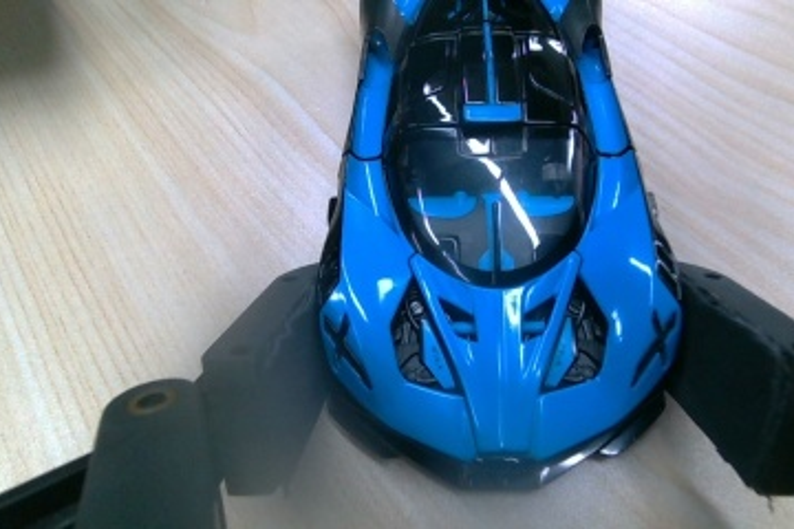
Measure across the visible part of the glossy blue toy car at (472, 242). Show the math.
Physical size ≈ 5.6 cm
Endpoints: (327, 242), (664, 242)
Size in the image = 664 − 327 = 337 px
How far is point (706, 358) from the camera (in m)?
0.075
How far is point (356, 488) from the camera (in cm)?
9.3
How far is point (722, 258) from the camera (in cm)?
11.6
